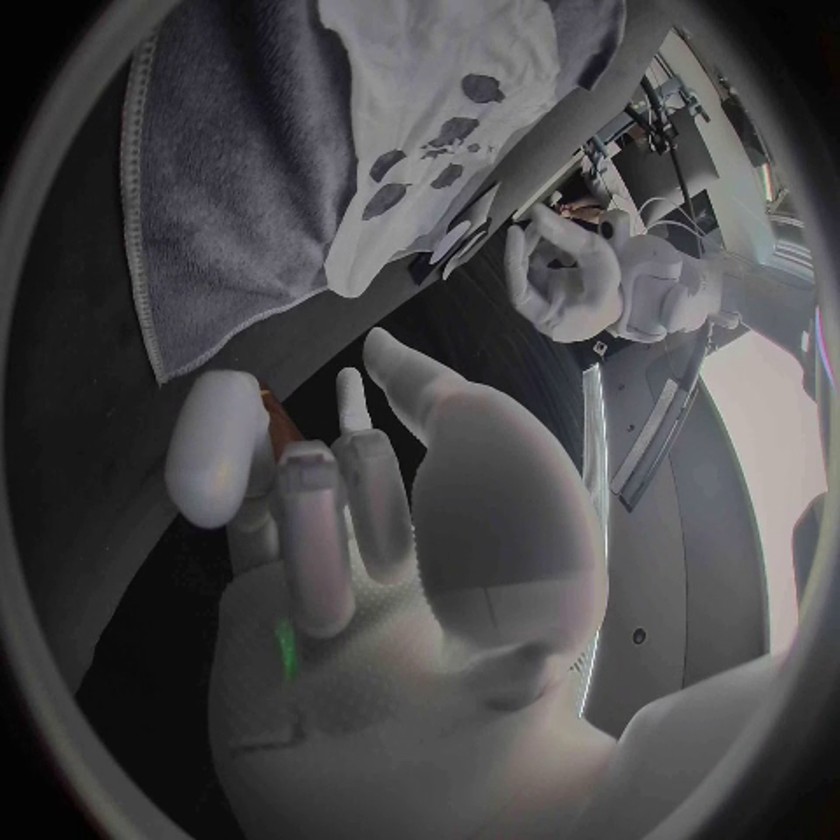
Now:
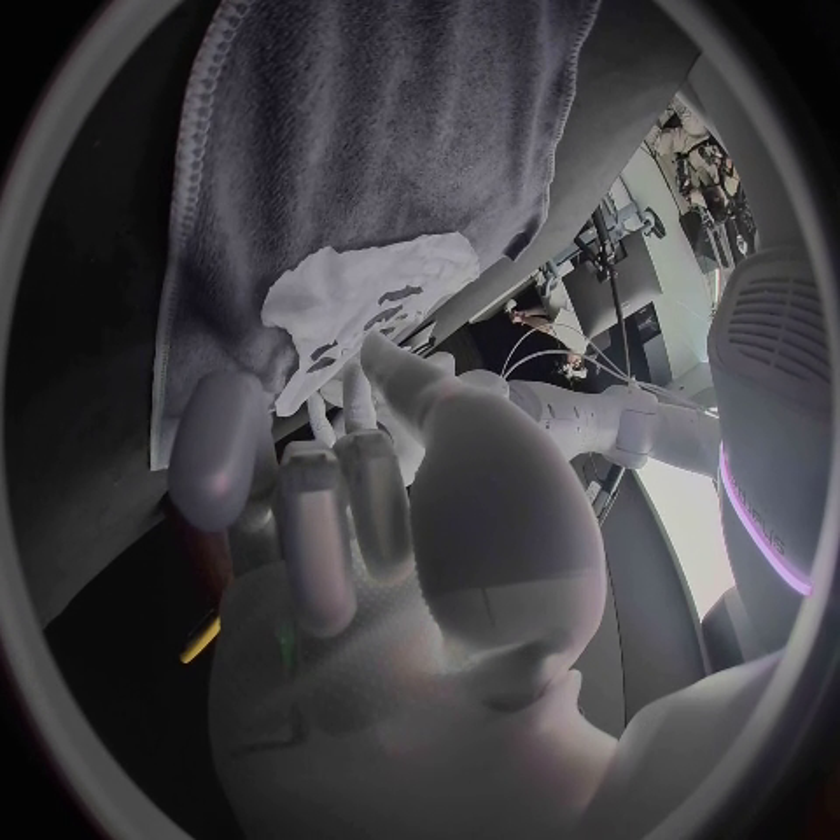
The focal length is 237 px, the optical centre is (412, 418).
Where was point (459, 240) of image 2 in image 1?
[546, 27]
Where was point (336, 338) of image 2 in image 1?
[403, 149]
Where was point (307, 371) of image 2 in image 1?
[363, 215]
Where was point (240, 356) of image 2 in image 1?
[273, 120]
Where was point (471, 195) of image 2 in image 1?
out of view
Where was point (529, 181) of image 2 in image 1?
out of view
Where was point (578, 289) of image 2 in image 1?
[631, 171]
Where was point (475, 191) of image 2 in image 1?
out of view
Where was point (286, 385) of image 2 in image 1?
[338, 231]
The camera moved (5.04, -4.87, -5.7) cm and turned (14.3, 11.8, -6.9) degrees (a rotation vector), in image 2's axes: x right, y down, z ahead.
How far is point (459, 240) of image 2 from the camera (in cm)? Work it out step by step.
Match in image 1: (546, 27)
Lens distortion: too large to triangulate
Depth: about 16.8 cm
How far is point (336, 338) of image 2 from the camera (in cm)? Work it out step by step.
Match in image 1: (403, 149)
Lens distortion: too large to triangulate
Depth: about 19.9 cm
